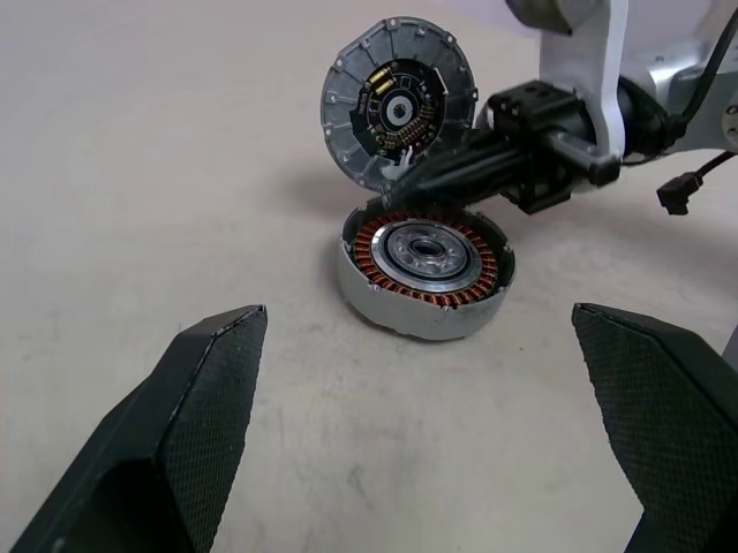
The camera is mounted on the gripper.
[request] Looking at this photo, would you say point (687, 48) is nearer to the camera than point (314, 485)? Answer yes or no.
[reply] no
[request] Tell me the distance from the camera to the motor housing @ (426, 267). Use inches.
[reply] I'd estimate 8in.
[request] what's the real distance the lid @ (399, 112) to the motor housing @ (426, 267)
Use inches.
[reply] Roughly 3in.
